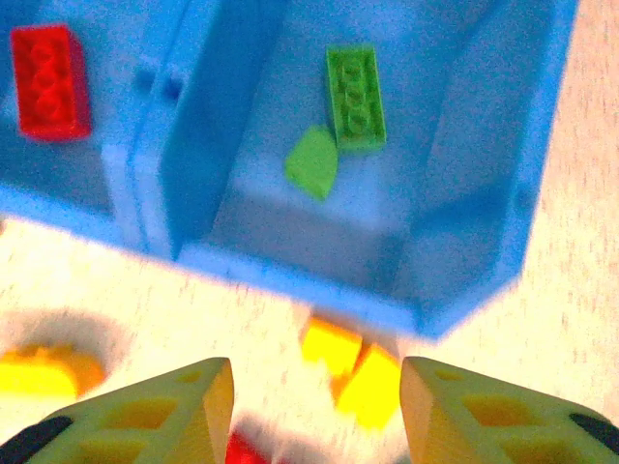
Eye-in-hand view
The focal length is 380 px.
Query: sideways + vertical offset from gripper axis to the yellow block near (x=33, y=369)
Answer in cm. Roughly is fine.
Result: left by 15 centimeters, down by 8 centimeters
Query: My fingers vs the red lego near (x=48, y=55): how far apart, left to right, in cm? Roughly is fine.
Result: left by 16 centimeters
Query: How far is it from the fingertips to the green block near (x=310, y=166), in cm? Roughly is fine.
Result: 15 centimeters
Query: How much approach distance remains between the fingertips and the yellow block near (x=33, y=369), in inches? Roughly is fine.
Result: 3 inches
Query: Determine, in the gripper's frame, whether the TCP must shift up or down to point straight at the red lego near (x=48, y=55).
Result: up
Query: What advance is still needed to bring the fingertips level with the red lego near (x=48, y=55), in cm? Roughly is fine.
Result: 18 centimeters
